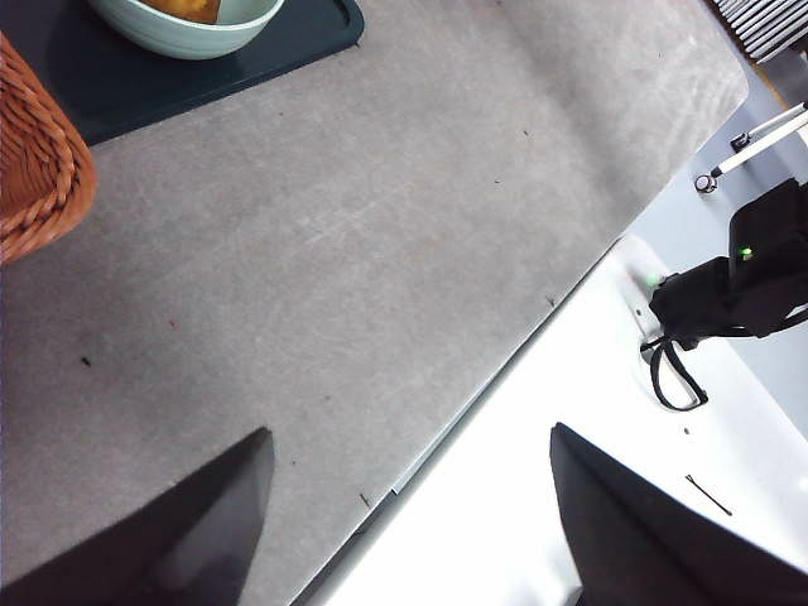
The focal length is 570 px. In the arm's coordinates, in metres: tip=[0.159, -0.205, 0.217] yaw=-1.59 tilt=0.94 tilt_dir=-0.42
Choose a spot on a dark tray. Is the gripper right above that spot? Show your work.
Dark tray: pixel (114, 87)
Going straight down, the gripper lands at: (226, 533)
Offset right in the picture ~ -0.098 m
Offset up in the picture ~ 0.228 m
Picture right, in the arm's axes = (cos(yaw), sin(yaw)) = (cos(-1.59), sin(-1.59)) = (-0.019, -1.000)
Picture up, in the arm's axes = (-sin(yaw), cos(yaw)) = (1.000, -0.019)
Move = offset right * picture right + offset up * picture up = -0.098 * (-0.019, -1.000) + 0.228 * (1.000, -0.019) = (0.230, 0.094) m
Target = tip + move = (0.159, -0.205) + (0.230, 0.094) = (0.389, -0.111) m
Distance to move = sqrt(0.230**2 + 0.094**2) = 0.248 m
Lined up (within 0.02 m)? 0.248 >= 0.02, so no
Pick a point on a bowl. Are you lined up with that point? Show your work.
Bowl: pixel (172, 37)
Going straight down, the gripper lands at: (226, 533)
Offset right in the picture ~ -0.075 m
Offset up in the picture ~ 0.236 m
Picture right, in the arm's axes = (cos(yaw), sin(yaw)) = (cos(-1.59), sin(-1.59)) = (-0.019, -1.000)
Picture up, in the arm's axes = (-sin(yaw), cos(yaw)) = (1.000, -0.019)
Move = offset right * picture right + offset up * picture up = -0.075 * (-0.019, -1.000) + 0.236 * (1.000, -0.019) = (0.237, 0.071) m
Target = tip + move = (0.159, -0.205) + (0.237, 0.071) = (0.396, -0.134) m
Distance to move = sqrt(0.237**2 + 0.071**2) = 0.247 m
Lined up (within 0.02 m)? 0.247 >= 0.02, so no
